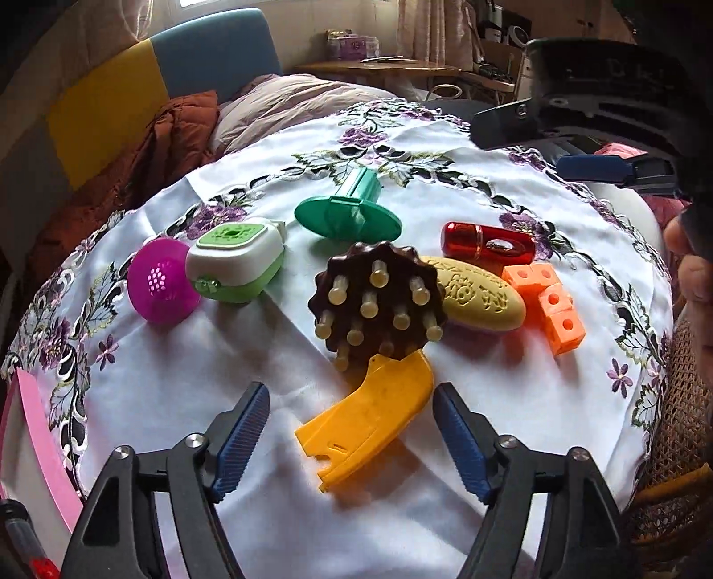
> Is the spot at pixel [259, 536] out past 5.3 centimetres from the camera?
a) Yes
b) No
a)
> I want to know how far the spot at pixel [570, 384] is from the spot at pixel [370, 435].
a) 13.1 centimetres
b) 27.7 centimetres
a)
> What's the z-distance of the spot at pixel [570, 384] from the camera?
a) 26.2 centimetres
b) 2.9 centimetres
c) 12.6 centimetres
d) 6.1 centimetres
c)
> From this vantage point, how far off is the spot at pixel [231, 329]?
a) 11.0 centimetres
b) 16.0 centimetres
b)
